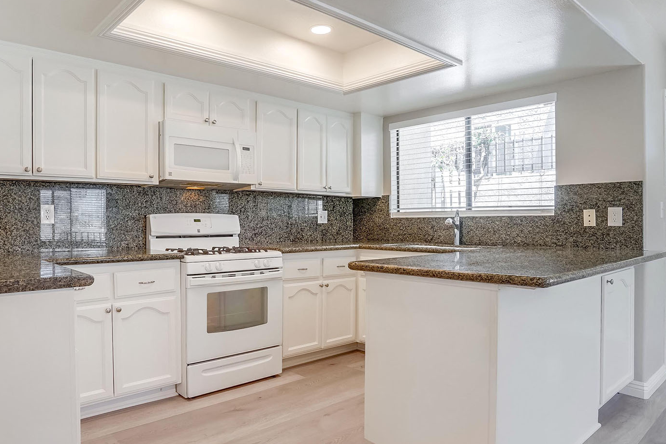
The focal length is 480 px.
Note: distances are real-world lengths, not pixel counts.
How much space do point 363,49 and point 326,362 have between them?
234 cm

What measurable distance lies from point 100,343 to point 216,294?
2.42ft

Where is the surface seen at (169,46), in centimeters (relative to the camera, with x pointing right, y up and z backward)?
(-90, 96, -255)

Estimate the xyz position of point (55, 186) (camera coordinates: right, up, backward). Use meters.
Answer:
(-1.74, 0.22, -2.87)

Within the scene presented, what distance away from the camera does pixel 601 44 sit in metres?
2.75

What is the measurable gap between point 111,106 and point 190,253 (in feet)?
3.40

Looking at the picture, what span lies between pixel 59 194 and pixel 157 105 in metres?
0.84

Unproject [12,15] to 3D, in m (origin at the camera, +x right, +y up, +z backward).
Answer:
(-1.52, 0.98, -2.15)

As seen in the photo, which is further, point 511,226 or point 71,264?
point 511,226

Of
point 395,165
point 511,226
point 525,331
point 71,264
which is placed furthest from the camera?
point 395,165

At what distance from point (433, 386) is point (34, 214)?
8.07 feet

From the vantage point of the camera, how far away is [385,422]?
2138 mm

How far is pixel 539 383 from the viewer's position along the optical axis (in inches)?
79.6

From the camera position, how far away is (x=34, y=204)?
9.12 feet

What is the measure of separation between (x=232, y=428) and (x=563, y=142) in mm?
2873

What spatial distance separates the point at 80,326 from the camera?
2.46 m

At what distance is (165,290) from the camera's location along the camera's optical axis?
2.81 m

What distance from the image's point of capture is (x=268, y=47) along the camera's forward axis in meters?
3.05

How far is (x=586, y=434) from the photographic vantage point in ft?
8.23

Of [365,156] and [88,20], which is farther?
[365,156]

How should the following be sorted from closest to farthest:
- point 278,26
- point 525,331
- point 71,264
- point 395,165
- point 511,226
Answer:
point 525,331 → point 71,264 → point 278,26 → point 511,226 → point 395,165

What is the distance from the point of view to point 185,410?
8.89 feet

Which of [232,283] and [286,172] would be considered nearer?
[232,283]
